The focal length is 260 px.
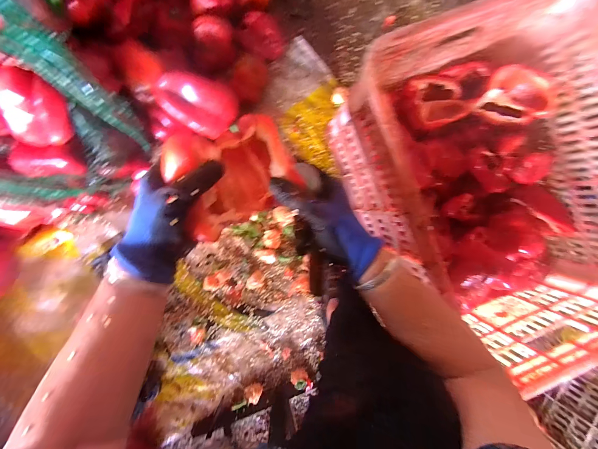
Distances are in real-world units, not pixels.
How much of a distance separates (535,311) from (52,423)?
27.33 inches

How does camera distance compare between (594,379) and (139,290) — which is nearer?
(139,290)

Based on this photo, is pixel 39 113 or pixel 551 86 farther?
pixel 551 86

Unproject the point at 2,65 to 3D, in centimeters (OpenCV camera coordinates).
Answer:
(-35.9, -19.2, 31.6)

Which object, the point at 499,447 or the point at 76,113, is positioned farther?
the point at 76,113

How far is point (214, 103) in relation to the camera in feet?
1.51

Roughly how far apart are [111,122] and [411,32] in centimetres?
45.3

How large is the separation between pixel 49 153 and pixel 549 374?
0.81m

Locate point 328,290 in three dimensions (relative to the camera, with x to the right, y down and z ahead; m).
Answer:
(0.064, 0.140, 0.556)

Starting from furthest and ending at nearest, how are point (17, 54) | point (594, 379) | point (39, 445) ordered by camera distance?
1. point (594, 379)
2. point (17, 54)
3. point (39, 445)

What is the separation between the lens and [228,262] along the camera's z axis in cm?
58.1

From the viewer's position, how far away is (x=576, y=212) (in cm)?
47.1

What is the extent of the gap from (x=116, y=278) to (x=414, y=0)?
30.10 inches

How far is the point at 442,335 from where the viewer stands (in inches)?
10.64

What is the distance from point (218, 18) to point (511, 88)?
1.753 ft

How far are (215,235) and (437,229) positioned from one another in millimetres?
421

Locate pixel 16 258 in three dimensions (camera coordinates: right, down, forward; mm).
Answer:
(-563, 67, 519)

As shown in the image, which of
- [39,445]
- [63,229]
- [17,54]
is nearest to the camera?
[39,445]

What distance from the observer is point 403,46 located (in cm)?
32.4

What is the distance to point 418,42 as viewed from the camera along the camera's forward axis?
0.33 meters

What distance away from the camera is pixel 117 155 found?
1.528 ft

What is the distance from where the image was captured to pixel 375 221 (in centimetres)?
52.3

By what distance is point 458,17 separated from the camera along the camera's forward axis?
0.31 metres
